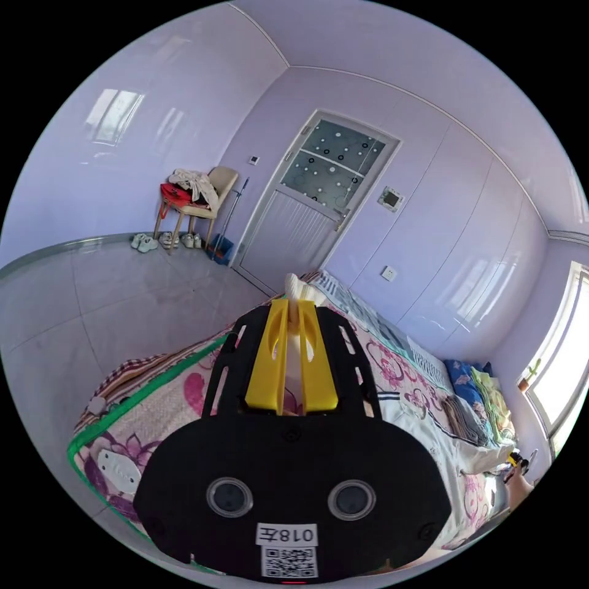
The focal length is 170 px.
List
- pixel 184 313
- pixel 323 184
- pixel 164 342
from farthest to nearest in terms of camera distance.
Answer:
pixel 323 184 → pixel 184 313 → pixel 164 342

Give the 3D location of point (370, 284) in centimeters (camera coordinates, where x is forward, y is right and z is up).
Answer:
(141.3, 64.6, 12.9)

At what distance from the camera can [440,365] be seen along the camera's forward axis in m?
1.18

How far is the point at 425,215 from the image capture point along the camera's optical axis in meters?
1.09

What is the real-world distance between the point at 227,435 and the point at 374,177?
1706 mm

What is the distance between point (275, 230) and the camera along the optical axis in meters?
1.61

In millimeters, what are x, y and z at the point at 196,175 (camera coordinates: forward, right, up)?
(1300, -1014, 1256)

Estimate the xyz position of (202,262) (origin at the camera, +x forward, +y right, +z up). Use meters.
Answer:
(1.655, -1.000, 0.393)

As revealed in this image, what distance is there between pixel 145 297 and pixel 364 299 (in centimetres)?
175.1

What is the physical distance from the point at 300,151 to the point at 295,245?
38.12 inches

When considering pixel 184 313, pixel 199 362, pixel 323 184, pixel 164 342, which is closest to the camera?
pixel 199 362

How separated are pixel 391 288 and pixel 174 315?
1709 mm

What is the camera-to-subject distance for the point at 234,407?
0.06m

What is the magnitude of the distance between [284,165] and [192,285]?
1421mm

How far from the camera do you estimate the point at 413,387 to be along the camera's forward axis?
25.84 inches

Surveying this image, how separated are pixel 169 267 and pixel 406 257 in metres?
2.09

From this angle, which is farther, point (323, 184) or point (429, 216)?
point (323, 184)

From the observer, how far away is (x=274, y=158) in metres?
1.36

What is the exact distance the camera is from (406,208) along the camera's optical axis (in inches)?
44.76

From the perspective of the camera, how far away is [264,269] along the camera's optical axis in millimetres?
1760

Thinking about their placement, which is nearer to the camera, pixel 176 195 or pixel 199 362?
pixel 199 362

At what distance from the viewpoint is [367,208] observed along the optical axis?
1260 millimetres

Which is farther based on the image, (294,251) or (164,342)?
(294,251)
